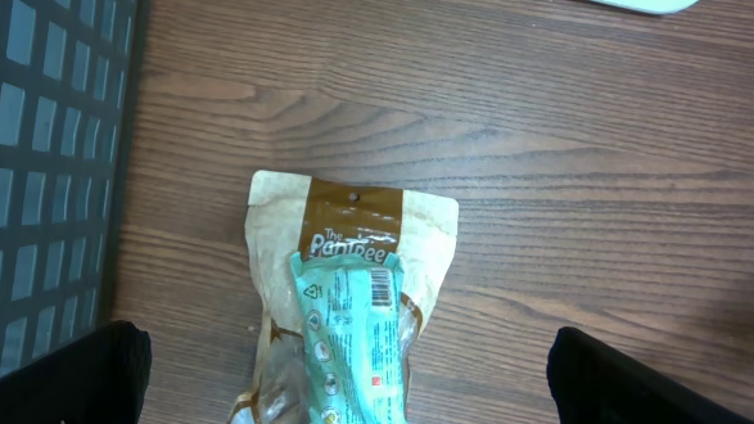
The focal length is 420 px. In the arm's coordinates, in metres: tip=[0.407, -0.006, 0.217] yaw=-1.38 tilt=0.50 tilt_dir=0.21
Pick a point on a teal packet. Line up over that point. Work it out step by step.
Teal packet: pixel (347, 285)
Going straight down, the gripper lands at: (344, 261)
Gap right in the image: about 0.001 m
Gap up in the image: about -0.015 m
Image right, in the arm's axes = (cos(yaw), sin(yaw)) = (cos(-1.38), sin(-1.38)) = (0.190, -0.982)
Image up, in the arm's axes = (-sin(yaw), cos(yaw)) = (0.982, 0.190)
Move = gap right * image right + gap up * image up = 0.001 * (0.190, -0.982) + (-0.015) * (0.982, 0.190) = (-0.015, -0.004) m
Goal = tip + move = (0.407, -0.006) + (-0.015, -0.004) = (0.392, -0.010) m
Length of the move = sqrt((-0.015)^2 + (-0.004)^2) = 0.016 m
Already lined up (within 0.02 m)? 0.016 < 0.02, so yes
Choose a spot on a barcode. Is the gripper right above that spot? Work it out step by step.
Barcode: pixel (382, 282)
Going straight down, the gripper lands at: (344, 261)
Gap right in the image: about 0.024 m
Gap up in the image: about -0.013 m
Image right, in the arm's axes = (cos(yaw), sin(yaw)) = (cos(-1.38), sin(-1.38)) = (0.190, -0.982)
Image up, in the arm's axes = (-sin(yaw), cos(yaw)) = (0.982, 0.190)
Move = gap right * image right + gap up * image up = 0.024 * (0.190, -0.982) + (-0.013) * (0.982, 0.190) = (-0.008, -0.026) m
Goal = tip + move = (0.407, -0.006) + (-0.008, -0.026) = (0.399, -0.032) m
Length of the move = sqrt((-0.008)^2 + (-0.026)^2) = 0.027 m
Lined up (within 0.02 m)? 0.027 >= 0.02, so no
